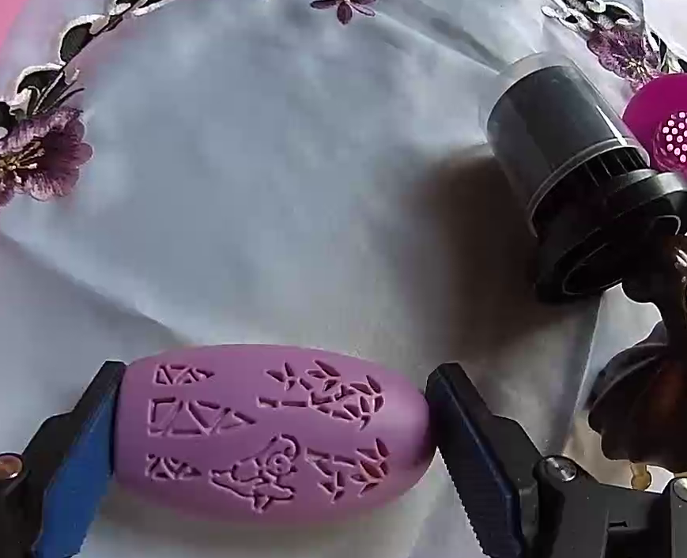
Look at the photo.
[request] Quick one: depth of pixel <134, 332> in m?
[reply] It's about 0.121 m away.
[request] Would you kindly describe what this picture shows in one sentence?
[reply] Two gripper jaws are at either end of a purple oval object with carved designs, above a pale cloth with embroidered edges, with a clear-capped black cylinder off to the right.
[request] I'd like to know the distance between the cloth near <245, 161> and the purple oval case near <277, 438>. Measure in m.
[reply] It comes to 0.086 m.
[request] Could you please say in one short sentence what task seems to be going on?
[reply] The gripper seems to be picking up or placing a purple oval object.
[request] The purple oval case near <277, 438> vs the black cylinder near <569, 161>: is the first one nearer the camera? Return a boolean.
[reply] true
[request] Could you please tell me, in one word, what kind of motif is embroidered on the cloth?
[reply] Floral
